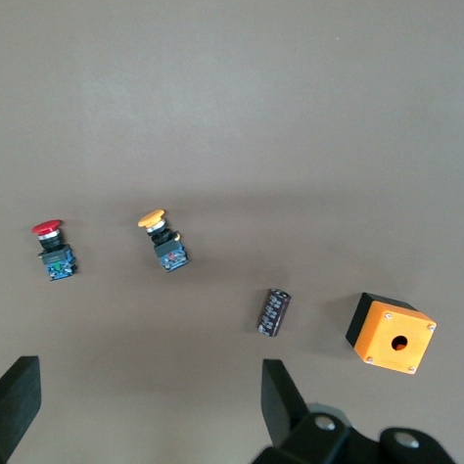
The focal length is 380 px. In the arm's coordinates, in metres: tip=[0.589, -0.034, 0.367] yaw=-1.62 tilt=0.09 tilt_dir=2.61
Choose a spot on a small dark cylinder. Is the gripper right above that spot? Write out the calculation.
Small dark cylinder: pixel (274, 311)
Spot straight below the gripper: (179, 222)
Offset right in the image ≈ 0.130 m
Offset up in the image ≈ -0.122 m
Image right, in the arm's axes = (cos(yaw), sin(yaw)) = (cos(-1.62), sin(-1.62)) = (-0.049, -0.999)
Image up, in the arm's axes = (-sin(yaw), cos(yaw)) = (0.999, -0.049)
Move = offset right × image right + offset up × image up = 0.130 × (-0.049, -0.999) + (-0.122) × (0.999, -0.049) = (-0.128, -0.124) m
Target = tip + move = (0.589, -0.034) + (-0.128, -0.124) = (0.461, -0.158) m
Length of the move = √((-0.128)² + (-0.124)²) = 0.178 m
Lined up (within 0.02 m)? 0.178 ≥ 0.02, so no
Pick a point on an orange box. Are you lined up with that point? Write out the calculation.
Orange box: pixel (392, 333)
Spot straight below the gripper: (179, 222)
Offset right in the image ≈ 0.274 m
Offset up in the image ≈ -0.137 m
Image right, in the arm's axes = (cos(yaw), sin(yaw)) = (cos(-1.62), sin(-1.62)) = (-0.049, -0.999)
Image up, in the arm's axes = (-sin(yaw), cos(yaw)) = (0.999, -0.049)
Move = offset right × image right + offset up × image up = 0.274 × (-0.049, -0.999) + (-0.137) × (0.999, -0.049) = (-0.150, -0.267) m
Target = tip + move = (0.589, -0.034) + (-0.150, -0.267) = (0.439, -0.301) m
Length of the move = √((-0.150)² + (-0.267)²) = 0.306 m
Lined up (within 0.02 m)? 0.306 ≥ 0.02, so no
